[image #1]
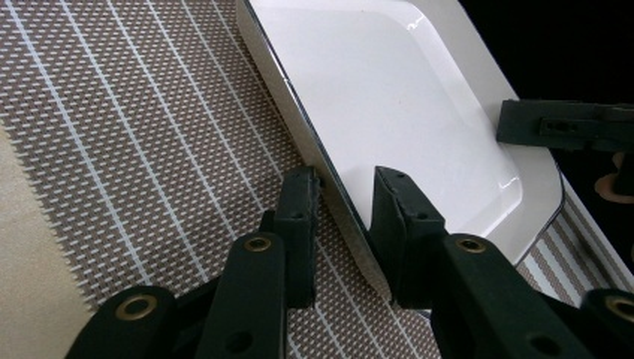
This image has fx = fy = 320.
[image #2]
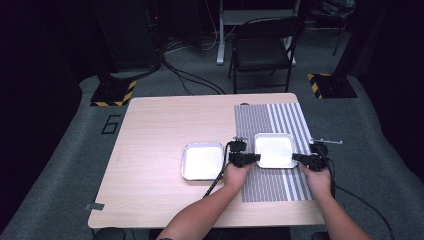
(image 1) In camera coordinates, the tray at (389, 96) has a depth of 165 mm.
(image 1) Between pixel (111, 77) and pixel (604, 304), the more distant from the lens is pixel (111, 77).
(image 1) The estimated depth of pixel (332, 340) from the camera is 101 mm.
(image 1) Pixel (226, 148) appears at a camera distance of 108 mm.
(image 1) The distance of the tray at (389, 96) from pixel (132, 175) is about 123 mm.
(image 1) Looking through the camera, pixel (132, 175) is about 89 mm away.
